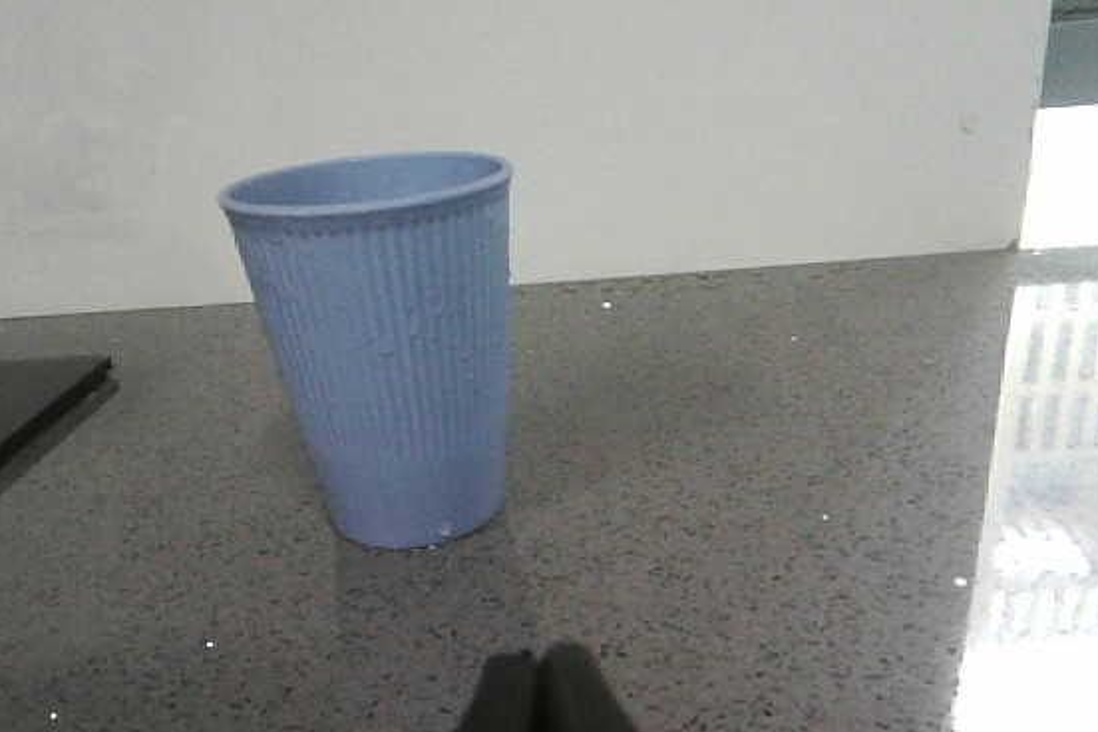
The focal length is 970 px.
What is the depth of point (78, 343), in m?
0.520
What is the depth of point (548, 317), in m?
0.498
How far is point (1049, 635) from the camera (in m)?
0.243
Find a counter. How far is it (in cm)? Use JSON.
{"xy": [796, 498], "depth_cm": 31.4}
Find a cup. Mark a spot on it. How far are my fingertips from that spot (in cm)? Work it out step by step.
Where the fingertips would meet: at (550, 721), depth ≈ 11.7 cm
Cup: at (388, 349), depth ≈ 26.2 cm
Forward = object depth − fingertip depth = 26.2 − 11.7 = 14.5 cm
Right of the fingertips ≈ -4.3 cm
Down from the fingertips ≈ -6.1 cm
Straight-line distance = √(forward² + right² + down²) = √(14.5² + (-4.3)² + (-6.1)²) = 16.3 cm
